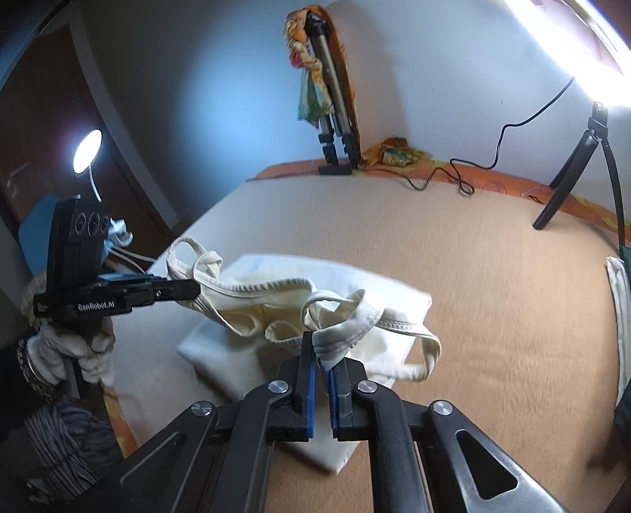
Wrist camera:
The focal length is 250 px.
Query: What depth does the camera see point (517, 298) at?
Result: The depth is 6.8 in.
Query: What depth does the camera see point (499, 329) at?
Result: The depth is 6.3 in.
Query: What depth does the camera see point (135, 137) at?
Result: The depth is 41.9 in.
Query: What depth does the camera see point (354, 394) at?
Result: The depth is 2.8 in.
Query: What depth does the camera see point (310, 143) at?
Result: The depth is 21.4 in.
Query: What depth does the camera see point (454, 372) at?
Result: The depth is 5.9 in.
